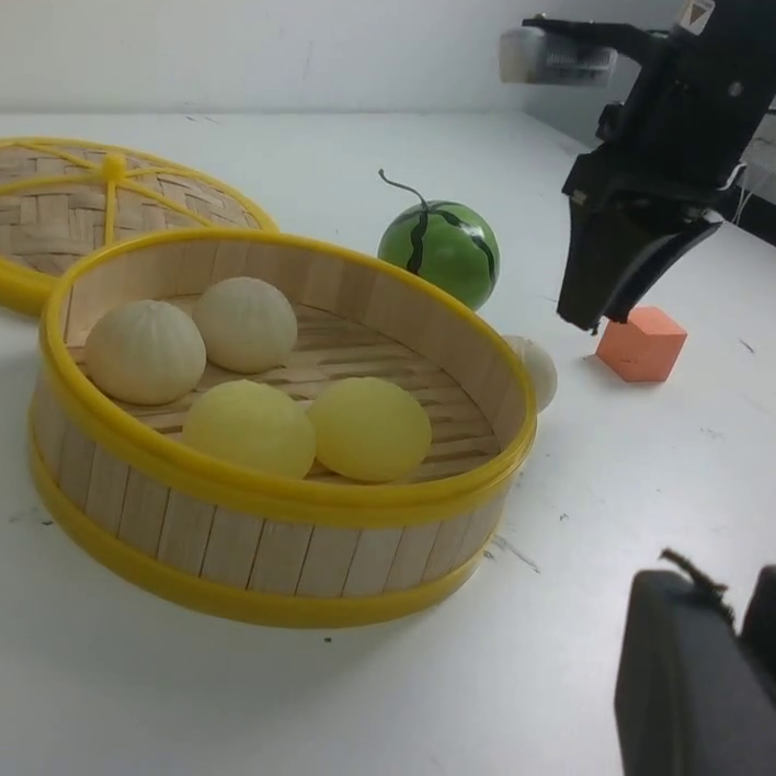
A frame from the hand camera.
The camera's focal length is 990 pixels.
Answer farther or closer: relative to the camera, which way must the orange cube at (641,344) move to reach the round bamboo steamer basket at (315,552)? closer
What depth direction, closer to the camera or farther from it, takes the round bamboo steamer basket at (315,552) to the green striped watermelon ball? farther
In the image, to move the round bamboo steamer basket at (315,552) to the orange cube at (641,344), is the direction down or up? up
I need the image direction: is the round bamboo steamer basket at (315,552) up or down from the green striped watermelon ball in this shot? down
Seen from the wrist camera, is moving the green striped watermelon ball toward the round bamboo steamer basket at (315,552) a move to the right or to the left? left
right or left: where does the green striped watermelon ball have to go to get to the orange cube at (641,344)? right
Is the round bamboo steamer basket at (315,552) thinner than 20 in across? Yes
